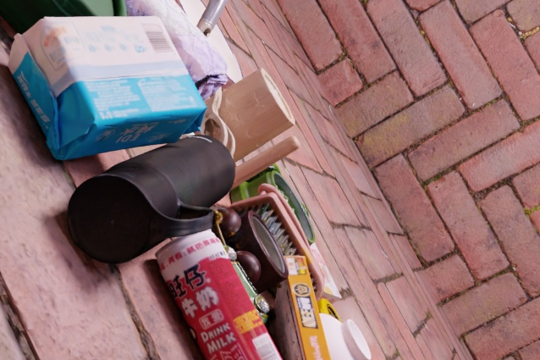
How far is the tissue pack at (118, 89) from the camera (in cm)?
57.8
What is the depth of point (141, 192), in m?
0.579
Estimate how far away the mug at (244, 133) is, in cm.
92.8
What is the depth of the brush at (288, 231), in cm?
85.2
